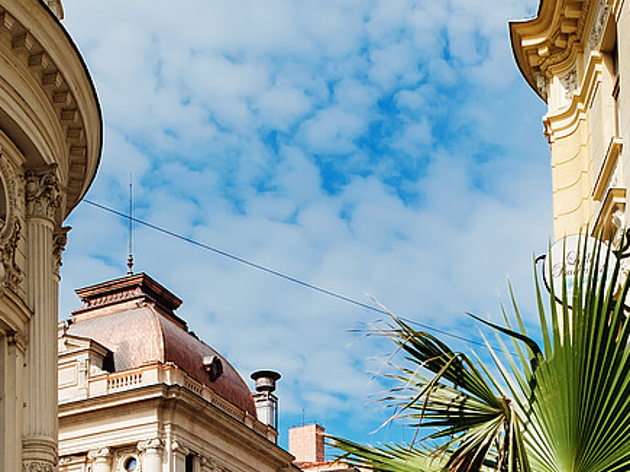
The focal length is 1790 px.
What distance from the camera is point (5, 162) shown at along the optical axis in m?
29.9

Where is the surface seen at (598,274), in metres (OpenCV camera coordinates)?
(1.51, 0.20, 9.56)

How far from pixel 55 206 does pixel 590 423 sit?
79.1 feet

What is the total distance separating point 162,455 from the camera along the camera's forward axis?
55434 millimetres

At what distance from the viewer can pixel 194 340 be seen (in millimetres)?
66137

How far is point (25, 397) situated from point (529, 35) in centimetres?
1049

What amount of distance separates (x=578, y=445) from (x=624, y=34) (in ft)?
52.6

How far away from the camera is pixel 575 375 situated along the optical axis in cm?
854

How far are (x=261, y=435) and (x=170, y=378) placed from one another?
7.51 m

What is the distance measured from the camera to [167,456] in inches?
2180

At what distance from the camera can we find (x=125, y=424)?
56098 millimetres

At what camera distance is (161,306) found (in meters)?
64.8

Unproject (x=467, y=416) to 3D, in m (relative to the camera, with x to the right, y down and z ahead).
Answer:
(0.77, 0.92, 9.16)

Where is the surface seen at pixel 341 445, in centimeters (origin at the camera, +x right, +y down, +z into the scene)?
(14, 110, 944)

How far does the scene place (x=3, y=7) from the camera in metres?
28.4

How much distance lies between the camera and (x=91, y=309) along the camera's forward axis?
65454 millimetres
